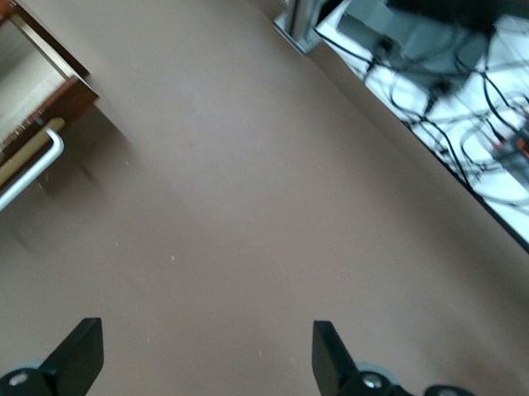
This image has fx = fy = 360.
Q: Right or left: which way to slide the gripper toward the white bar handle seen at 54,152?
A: Left.
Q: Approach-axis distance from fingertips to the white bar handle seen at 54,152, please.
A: 34.4 centimetres.
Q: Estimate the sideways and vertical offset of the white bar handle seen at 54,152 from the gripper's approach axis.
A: Left: 23.6 centimetres, then up: 8.6 centimetres.
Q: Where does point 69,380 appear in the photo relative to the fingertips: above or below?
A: Below.
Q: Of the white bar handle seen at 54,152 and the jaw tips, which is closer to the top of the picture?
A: The white bar handle seen at 54,152.
